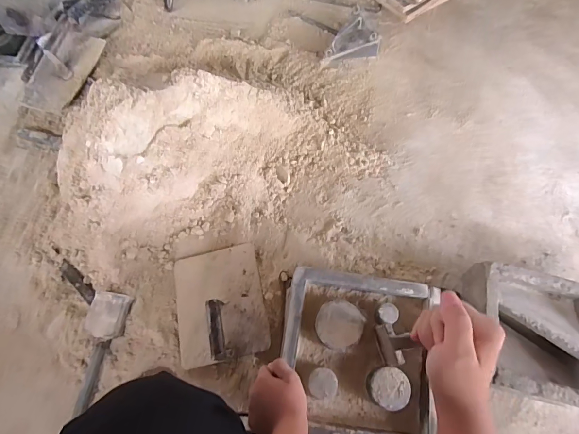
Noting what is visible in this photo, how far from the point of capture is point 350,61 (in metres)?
0.911

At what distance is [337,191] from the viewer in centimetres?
77.1

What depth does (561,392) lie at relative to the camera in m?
0.542

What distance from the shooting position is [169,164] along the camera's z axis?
68.1 cm

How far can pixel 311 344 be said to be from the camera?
568mm

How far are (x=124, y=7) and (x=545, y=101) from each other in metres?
1.103

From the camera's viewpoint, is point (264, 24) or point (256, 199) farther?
point (264, 24)

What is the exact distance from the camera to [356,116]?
859mm

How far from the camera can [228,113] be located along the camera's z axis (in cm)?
70.6

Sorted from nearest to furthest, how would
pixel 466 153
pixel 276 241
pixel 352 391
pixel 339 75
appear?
1. pixel 352 391
2. pixel 276 241
3. pixel 466 153
4. pixel 339 75

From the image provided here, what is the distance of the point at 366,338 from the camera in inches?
22.64

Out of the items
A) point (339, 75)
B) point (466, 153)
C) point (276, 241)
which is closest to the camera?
point (276, 241)

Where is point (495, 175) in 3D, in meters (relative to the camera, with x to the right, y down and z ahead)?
(0.453, -0.092, 0.770)

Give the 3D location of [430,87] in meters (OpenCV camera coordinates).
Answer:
(0.346, -0.319, 0.864)

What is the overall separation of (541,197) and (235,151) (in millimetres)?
660

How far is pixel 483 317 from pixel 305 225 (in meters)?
0.453

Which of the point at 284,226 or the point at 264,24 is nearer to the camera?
the point at 284,226

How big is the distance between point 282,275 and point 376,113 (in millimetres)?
470

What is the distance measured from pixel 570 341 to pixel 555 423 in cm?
16.8

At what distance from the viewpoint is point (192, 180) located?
2.348 ft

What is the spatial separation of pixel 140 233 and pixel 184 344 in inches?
9.25

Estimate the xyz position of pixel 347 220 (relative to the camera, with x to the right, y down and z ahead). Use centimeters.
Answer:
(12.2, 0.7, 74.0)

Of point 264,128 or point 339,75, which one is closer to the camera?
point 264,128
